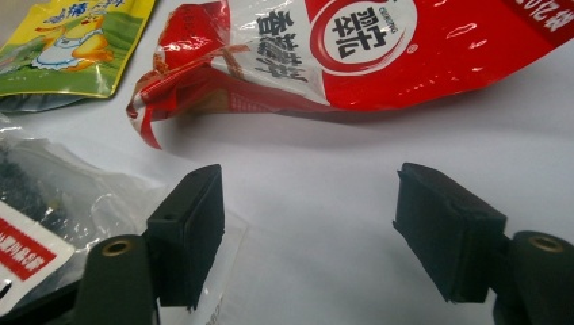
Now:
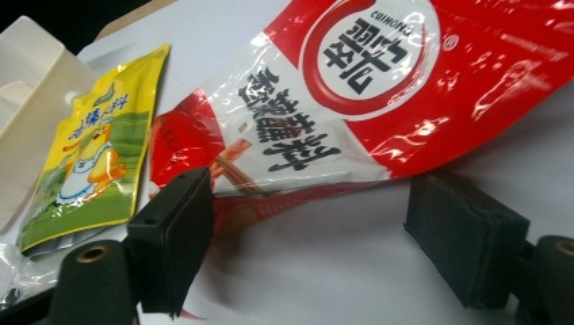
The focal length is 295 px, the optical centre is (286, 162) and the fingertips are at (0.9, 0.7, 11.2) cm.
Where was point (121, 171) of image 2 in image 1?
[108, 56]
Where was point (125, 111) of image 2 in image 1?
[120, 10]
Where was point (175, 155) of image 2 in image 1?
[187, 36]
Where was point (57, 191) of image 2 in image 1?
[33, 57]
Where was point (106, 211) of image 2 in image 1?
[87, 84]
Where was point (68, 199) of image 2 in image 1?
[47, 65]
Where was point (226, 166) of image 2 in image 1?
[226, 53]
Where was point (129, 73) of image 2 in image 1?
out of view
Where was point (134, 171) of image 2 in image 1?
[121, 60]
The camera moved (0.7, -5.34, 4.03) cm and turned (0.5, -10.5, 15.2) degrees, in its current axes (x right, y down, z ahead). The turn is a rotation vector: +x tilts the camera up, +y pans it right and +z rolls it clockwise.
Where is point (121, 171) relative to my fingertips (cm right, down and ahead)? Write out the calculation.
Same point in image 1: (108, 56)
Lens distortion: small
Corrected for the turn = (108, 56) rotated by (-0.5, 10.5, -15.2) degrees = (156, 107)
Parallax in y = 107 - 171 = -64 px
Pixels from centre = 107 - 162 = -55 px
Depth = (focal length × move down - pixels from centre × move ahead) / parallax = (295 × (-5.34) - (-55) × 4.03) / (-64) = (-1575.3 - (-221.65)) / (-64) = -1353.65 / (-64) = 21.2 cm
Right of the camera ≈ -12.0 cm
Down from the camera ≈ 0.7 cm
From the fingertips = (right, down, depth) - fingertips = (-12.0, 0.7, 21.2) - (0.9, 0.7, 11.2) = (-12.9, 0.0, 10.0) cm
Is that point where the fingertips would close? no
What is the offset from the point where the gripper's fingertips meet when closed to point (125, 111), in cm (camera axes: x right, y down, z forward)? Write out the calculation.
Same point in image 1: (120, 10)
Lens distortion: small
Corrected for the turn = (120, 10) rotated by (-0.5, 10.5, -15.2) degrees = (156, 64)
Parallax in y = 64 - 111 = -47 px
Pixels from centre = 64 - 162 = -98 px
Depth = (focal length × move down - pixels from centre × move ahead) / parallax = (295 × (-5.34) - (-98) × 4.03) / (-47) = (-1575.3 - (-394.94)) / (-47) = -1180.36 / (-47) = 25.1 cm
Right of the camera = (x - centre x) × depth / focal length = (125 - 286) × 25.1 / 295 = -13.7 cm
Down from the camera = (y - centre y) × depth / focal length = (111 - 162) × 25.1 / 295 = -4.3 cm
From the fingertips = (right, down, depth) - fingertips = (-13.7, -4.3, 25.1) - (0.9, 0.7, 11.2) = (-14.6, -5.0, 13.9) cm
Is that point where the fingertips would close? no
